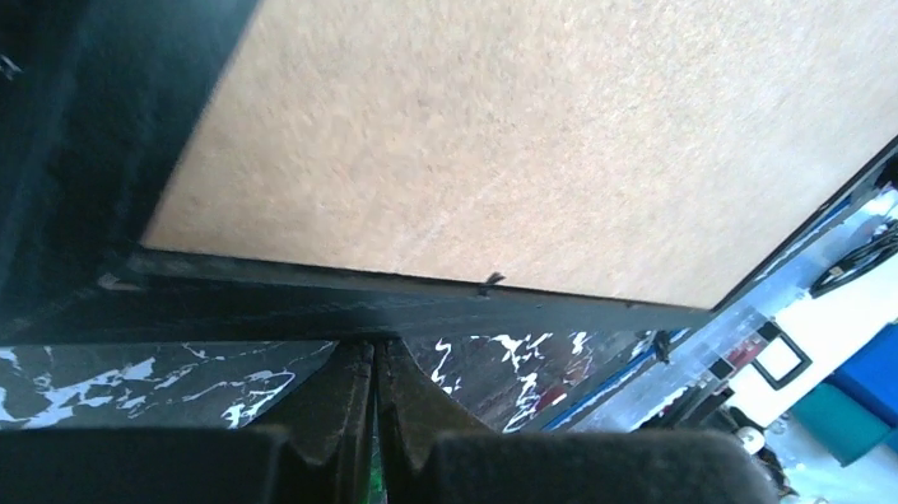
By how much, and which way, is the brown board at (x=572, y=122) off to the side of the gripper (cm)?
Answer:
Laterally, the brown board at (x=572, y=122) lies away from the gripper tips by 4.5 centimeters to the right.
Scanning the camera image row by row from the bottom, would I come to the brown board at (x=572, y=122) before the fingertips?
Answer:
No.
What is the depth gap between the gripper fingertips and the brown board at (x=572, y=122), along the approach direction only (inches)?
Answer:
Along the tool axis, the brown board at (x=572, y=122) sits beyond the tool tip by 0.8 inches.
